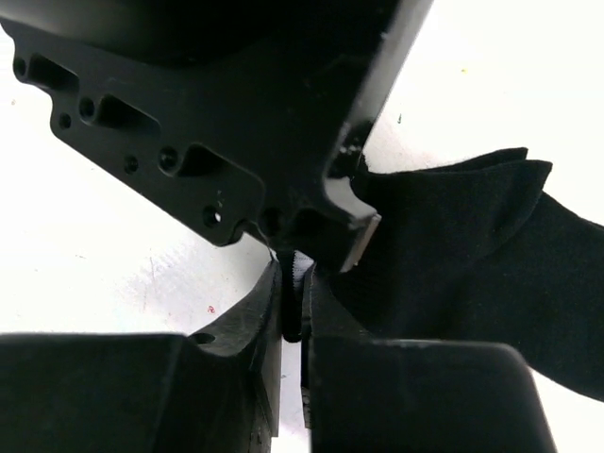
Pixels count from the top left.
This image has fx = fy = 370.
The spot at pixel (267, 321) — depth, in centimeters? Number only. 8.7
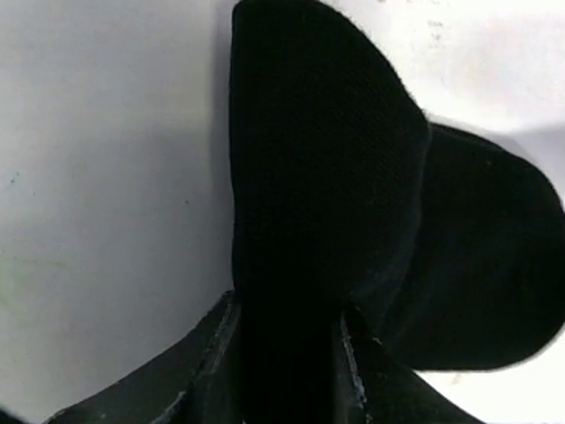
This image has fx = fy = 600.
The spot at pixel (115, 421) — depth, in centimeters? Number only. 7.2
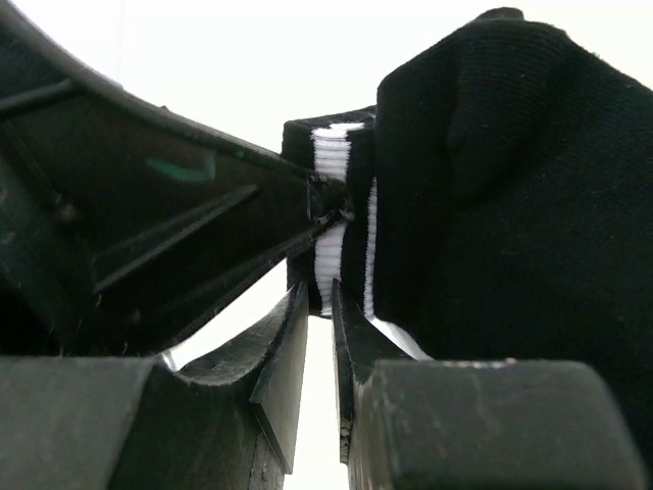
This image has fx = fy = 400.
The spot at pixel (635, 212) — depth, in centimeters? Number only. 8.4
